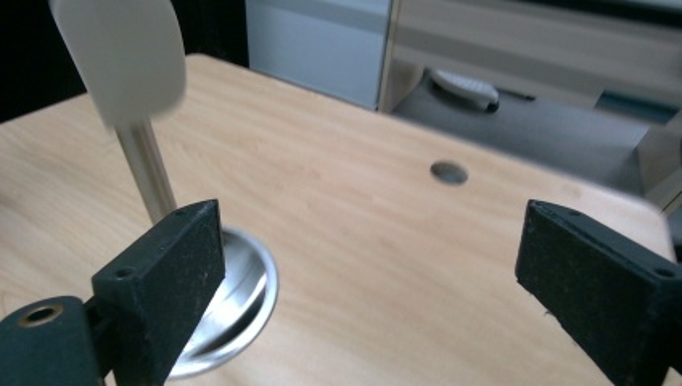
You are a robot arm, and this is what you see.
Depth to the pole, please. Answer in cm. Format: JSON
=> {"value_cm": 21}
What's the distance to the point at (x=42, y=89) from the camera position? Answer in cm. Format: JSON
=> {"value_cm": 131}
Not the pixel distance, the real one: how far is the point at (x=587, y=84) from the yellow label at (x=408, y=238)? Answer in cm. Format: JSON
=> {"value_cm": null}
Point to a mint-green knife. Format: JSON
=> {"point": null}
